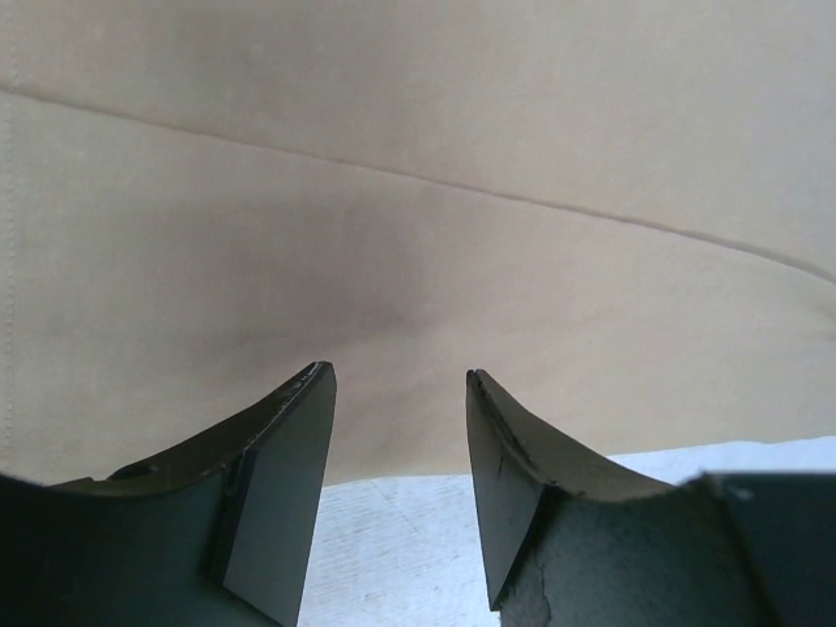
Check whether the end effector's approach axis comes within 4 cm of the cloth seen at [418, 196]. yes
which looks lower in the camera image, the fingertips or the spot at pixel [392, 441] the spot at pixel [392, 441]
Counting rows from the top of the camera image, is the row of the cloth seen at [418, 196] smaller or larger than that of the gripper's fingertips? smaller
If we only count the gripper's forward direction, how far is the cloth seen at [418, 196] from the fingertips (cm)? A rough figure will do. 6 cm
